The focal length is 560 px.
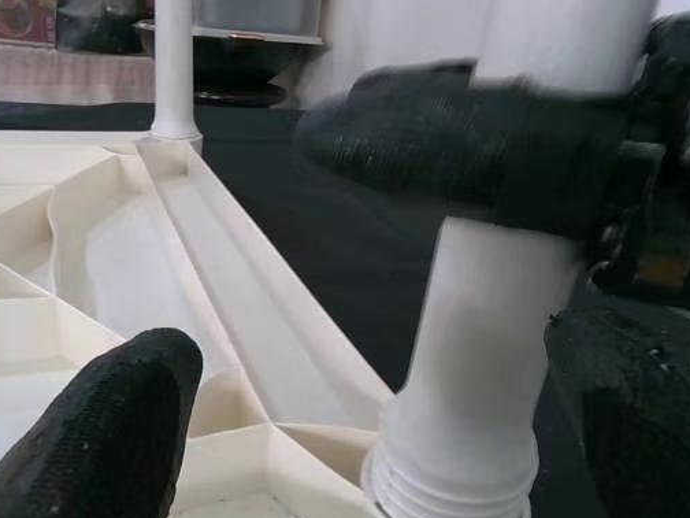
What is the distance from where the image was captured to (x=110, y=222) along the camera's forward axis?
1.270ft

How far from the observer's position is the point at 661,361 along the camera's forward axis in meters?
0.07

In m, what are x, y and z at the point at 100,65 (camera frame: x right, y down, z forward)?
(-0.511, -0.404, 1.175)

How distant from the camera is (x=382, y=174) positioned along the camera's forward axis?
11.2cm

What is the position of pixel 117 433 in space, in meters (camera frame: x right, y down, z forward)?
(-0.028, 0.021, 0.067)

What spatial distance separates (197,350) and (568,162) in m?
0.08

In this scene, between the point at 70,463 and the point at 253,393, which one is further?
the point at 253,393

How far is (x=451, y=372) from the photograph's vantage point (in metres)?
0.16

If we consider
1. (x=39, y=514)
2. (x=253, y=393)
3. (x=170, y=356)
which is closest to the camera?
(x=39, y=514)

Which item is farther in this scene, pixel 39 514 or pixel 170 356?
pixel 170 356

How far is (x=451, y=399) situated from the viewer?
164 mm

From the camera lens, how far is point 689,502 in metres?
0.07

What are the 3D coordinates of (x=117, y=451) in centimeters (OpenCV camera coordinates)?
(-2.8, 2.3, 6.7)

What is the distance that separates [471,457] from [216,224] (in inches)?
11.14

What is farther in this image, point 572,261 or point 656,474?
point 572,261

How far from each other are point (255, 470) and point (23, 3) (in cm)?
122.4

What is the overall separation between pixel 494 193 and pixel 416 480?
0.10m

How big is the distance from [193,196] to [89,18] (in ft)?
2.97

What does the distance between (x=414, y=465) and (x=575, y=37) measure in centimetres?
12.5

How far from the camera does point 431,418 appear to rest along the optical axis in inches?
6.64

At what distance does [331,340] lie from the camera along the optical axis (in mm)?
259

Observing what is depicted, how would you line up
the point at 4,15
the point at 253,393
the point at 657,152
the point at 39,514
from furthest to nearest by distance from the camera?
the point at 4,15
the point at 253,393
the point at 657,152
the point at 39,514

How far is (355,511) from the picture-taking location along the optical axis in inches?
7.20
